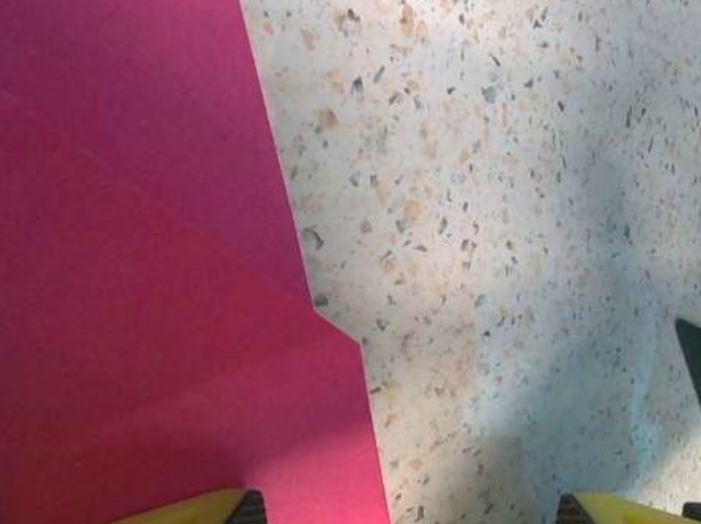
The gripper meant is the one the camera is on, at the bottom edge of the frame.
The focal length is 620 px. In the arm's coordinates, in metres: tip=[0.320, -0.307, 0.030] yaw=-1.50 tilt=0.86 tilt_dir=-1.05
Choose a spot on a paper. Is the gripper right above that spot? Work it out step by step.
Paper: pixel (115, 351)
Where the gripper would land: (338, 485)
Gap right in the picture ≈ -0.035 m
Gap up in the picture ≈ 0.030 m
Picture right, in the arm's axes = (cos(yaw), sin(yaw)) = (cos(-1.50), sin(-1.50)) = (0.071, -0.997)
Picture up, in the arm's axes = (-sin(yaw), cos(yaw)) = (0.997, 0.071)
Move = gap right × picture right + gap up × picture up = -0.035 × (0.071, -0.997) + 0.030 × (0.997, 0.071) = (0.027, 0.037) m
New position = tip + move = (0.320, -0.307) + (0.027, 0.037) = (0.347, -0.270) m
Length of the move = √(0.027² + 0.037²) = 0.046 m
Lined up (within 0.02 m)? 0.046 ≥ 0.02, so no
